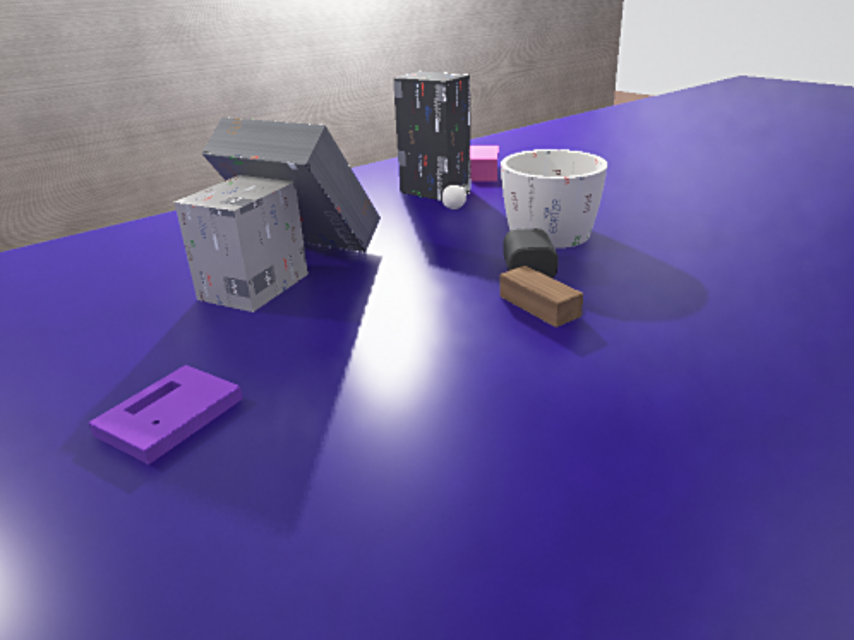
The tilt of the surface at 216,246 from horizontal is 90°.
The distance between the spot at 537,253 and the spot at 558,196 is 7.7cm.
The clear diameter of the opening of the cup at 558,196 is 9.2cm.
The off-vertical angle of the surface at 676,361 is 90°.
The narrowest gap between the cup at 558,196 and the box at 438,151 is 9.7cm.
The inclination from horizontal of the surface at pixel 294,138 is 36°.
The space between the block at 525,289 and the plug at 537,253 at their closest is 0.6cm.
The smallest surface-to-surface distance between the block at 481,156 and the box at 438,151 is 3.2cm.
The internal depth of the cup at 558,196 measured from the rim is 6.9cm.
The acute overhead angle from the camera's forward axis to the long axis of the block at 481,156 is 7°.
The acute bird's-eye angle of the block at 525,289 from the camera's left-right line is 56°.
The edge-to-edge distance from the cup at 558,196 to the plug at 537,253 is 1.6cm.
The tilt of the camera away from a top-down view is 61°.
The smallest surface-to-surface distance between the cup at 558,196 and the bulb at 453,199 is 6.9cm.
